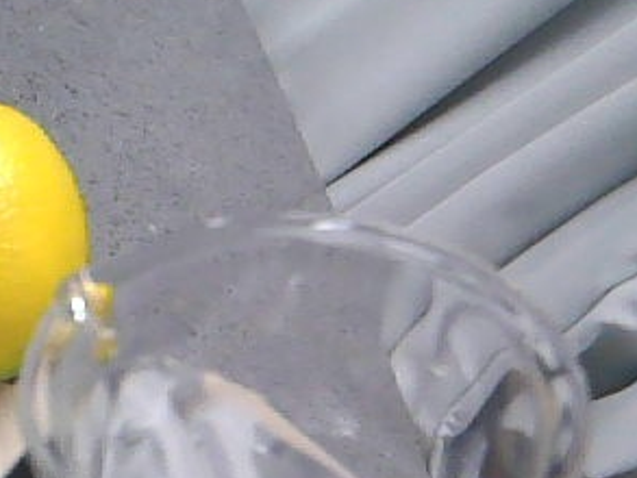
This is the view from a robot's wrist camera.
The spot at pixel column 116, row 357 is how far from the camera? A rough figure will do.
107 mm
distance camera the spot at pixel column 40, row 311
A rough figure will do.
310 mm
What's the distance between the spot at pixel column 101, row 109 and the spot at pixel column 40, row 311? A rough figure will do.
227 mm
